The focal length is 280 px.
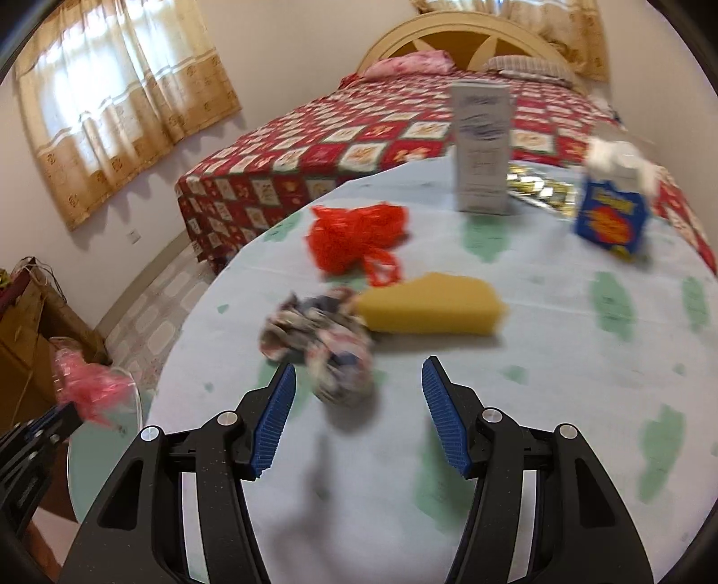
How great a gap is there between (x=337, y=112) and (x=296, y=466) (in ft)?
3.34

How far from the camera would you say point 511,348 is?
152mm

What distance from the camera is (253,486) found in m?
0.13

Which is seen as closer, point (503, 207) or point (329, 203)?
point (503, 207)

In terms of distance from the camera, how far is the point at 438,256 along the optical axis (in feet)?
0.72

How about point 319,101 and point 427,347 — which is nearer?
point 427,347

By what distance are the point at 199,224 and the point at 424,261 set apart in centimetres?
114.7

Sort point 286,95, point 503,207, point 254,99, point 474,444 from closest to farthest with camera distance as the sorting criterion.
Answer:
point 474,444 → point 503,207 → point 254,99 → point 286,95

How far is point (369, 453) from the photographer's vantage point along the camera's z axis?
0.13 metres

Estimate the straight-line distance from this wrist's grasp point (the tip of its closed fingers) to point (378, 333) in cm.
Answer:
6.0

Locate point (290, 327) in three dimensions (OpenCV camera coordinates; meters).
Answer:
(-0.042, 0.021, 0.176)

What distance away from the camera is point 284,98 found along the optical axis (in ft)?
6.69

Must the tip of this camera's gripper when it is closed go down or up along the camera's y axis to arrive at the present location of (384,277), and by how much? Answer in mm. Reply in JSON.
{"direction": "up", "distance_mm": 49}

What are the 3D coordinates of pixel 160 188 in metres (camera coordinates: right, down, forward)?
(-1.350, -0.742, 1.470)

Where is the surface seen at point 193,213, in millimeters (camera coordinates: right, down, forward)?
(-696, -350, 1011)

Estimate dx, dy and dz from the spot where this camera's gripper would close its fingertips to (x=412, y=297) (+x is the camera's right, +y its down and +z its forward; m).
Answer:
(0.032, -0.035, 0.029)

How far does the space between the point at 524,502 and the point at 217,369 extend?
221 mm

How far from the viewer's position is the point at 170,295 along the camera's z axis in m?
1.40

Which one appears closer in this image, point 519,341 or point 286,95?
point 519,341

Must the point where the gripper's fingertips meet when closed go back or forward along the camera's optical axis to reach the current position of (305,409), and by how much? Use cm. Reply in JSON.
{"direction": "forward", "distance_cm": 3.2}

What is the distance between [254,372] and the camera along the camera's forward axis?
0.18 meters

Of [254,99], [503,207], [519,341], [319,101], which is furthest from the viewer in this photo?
[254,99]

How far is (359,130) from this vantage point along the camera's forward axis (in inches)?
20.58

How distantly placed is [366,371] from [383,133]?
493 mm

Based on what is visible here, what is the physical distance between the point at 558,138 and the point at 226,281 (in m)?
0.56

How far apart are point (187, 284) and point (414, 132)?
1.48 m

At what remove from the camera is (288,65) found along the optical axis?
6.187 ft
